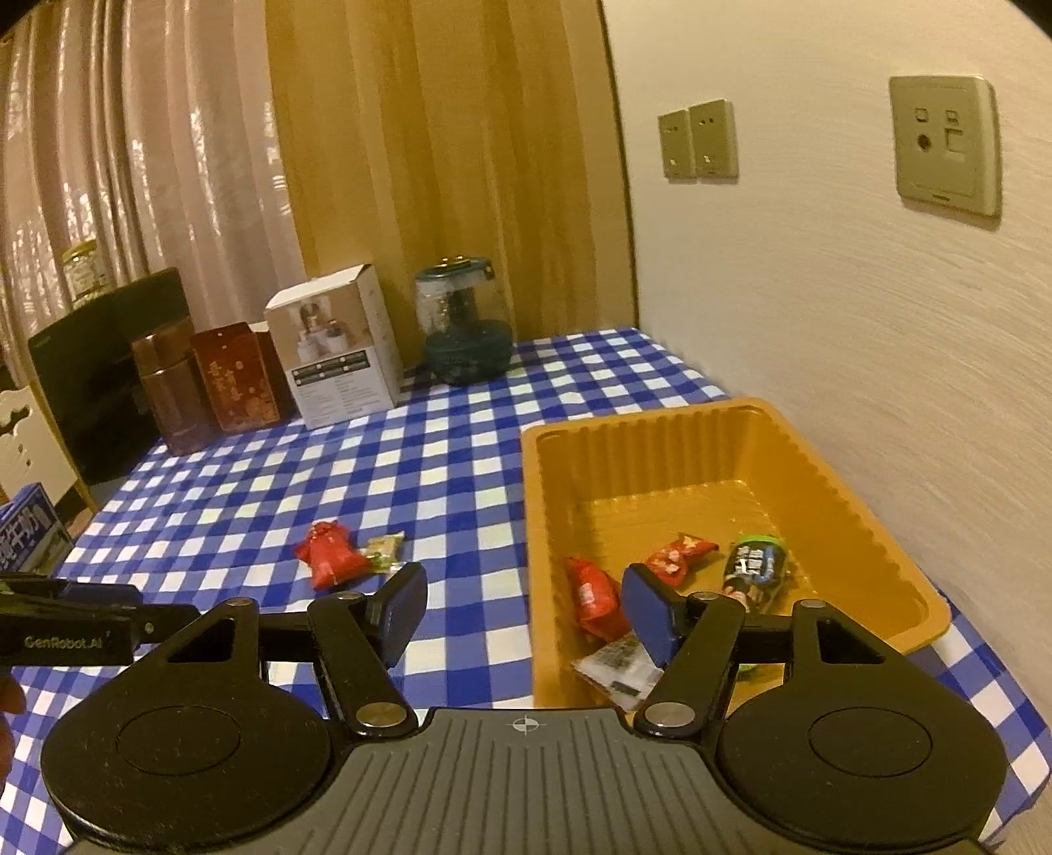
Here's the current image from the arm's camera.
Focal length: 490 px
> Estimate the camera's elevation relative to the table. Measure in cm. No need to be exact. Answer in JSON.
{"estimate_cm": 26}
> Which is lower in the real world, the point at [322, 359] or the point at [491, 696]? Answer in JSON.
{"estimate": "point at [491, 696]"}
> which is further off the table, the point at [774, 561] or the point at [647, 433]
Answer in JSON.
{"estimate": "point at [647, 433]"}
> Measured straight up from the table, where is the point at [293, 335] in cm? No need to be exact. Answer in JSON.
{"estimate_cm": 13}
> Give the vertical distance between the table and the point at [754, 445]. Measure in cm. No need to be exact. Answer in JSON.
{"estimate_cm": 4}
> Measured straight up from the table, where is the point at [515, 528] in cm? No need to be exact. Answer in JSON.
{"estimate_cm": 0}
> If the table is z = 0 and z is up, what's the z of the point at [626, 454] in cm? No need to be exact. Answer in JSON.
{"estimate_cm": 4}
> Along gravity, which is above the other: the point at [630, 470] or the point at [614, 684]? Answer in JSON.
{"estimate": "point at [614, 684]"}
